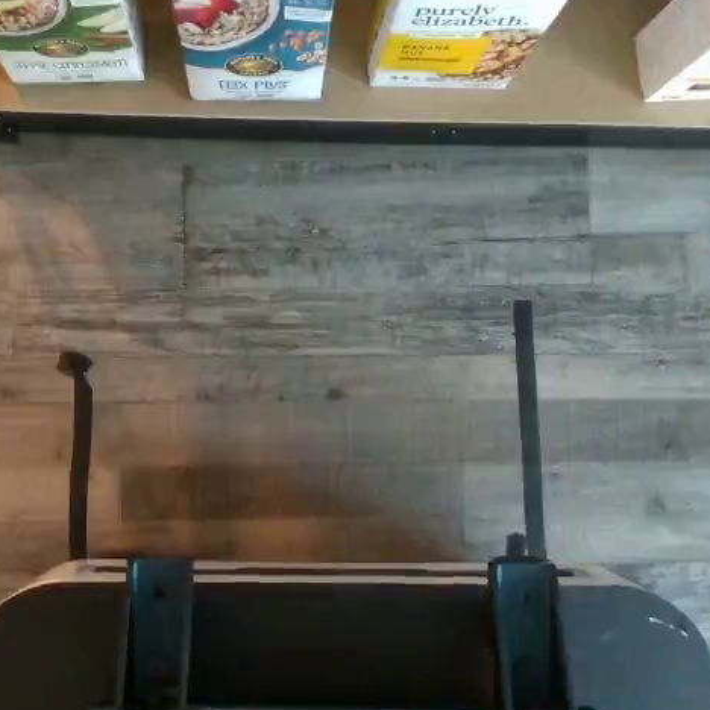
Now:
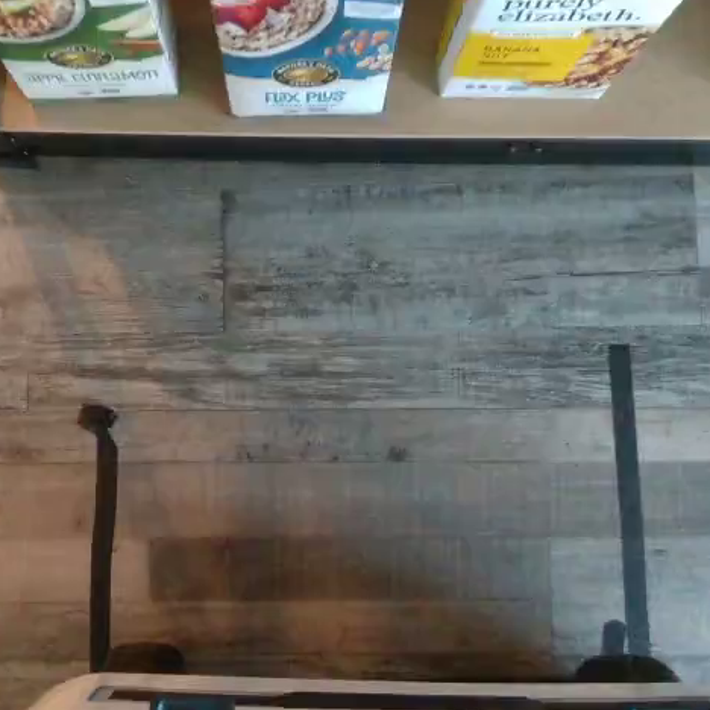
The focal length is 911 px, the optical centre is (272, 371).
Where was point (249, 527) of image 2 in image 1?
[207, 457]
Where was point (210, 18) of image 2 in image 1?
[172, 18]
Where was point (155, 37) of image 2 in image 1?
[126, 32]
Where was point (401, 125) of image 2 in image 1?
[336, 110]
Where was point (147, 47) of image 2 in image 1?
[119, 41]
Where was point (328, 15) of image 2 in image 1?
[271, 18]
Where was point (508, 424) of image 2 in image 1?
[429, 368]
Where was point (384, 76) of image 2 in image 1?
[320, 68]
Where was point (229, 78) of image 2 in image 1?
[189, 68]
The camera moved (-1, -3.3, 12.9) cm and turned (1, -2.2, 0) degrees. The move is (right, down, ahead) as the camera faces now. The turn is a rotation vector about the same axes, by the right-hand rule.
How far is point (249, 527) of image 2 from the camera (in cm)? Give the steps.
Same point in image 1: (207, 457)
Lens distortion: small
With the camera's turn undone = (207, 457) rotated by (-1, 2.2, 0) degrees = (242, 473)
Disparity in y = 473 - 527 = -54 px
Pixels from centre = 473 - 371 = 102 px
Depth = (focal length · move down - pixels from centre · move ahead) / disparity = (911 · (-3.3) - 102 · 12.9) / (-54) = (-3006.3 - 1315.8) / (-54) = -4322.1 / (-54) = 80.0 cm
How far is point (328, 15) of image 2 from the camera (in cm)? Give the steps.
Same point in image 1: (271, 18)
Lens distortion: small
With the camera's turn undone = (271, 18) rotated by (-1, 2.2, 0) degrees = (306, 36)
Disparity in x = 306 - 328 = -22 px
Pixels from centre = 306 - 272 = 34 px
Depth = (focal length · move right - pixels from centre · move ahead) / disparity = (911 · (-1) - 34 · 12.9) / (-22) = (-911 - 438.6) / (-22) = -1349.6 / (-22) = 61.3 cm
